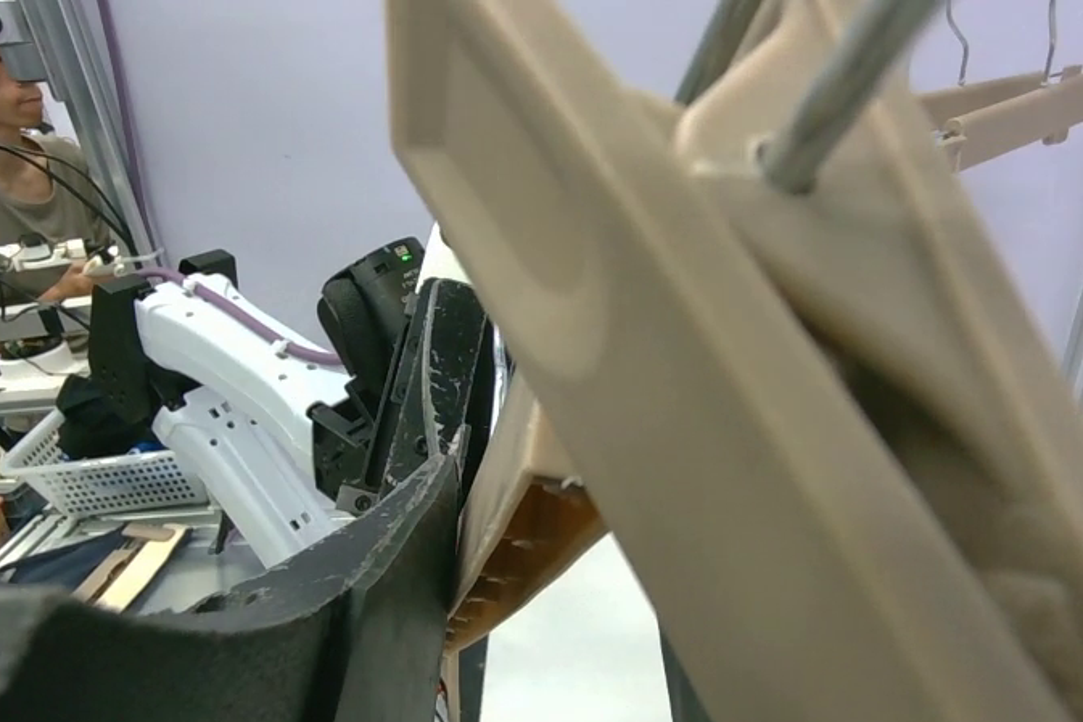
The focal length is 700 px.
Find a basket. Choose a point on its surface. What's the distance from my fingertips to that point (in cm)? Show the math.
Where the fingertips would meet: at (550, 466), depth: about 15.0 cm
Basket: at (123, 483), depth: about 85.9 cm
Forward = object depth - fingertip depth = 85.9 - 15.0 = 70.9 cm
Right of the fingertips: about -54.0 cm
Down from the fingertips: about 10.1 cm
Total distance = sqrt(forward^2 + right^2 + down^2) = sqrt(70.9^2 + (-54.0)^2 + 10.1^2) = 89.7 cm
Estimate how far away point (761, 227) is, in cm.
5.2
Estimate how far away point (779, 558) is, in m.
0.05
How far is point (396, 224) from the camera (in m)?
0.73
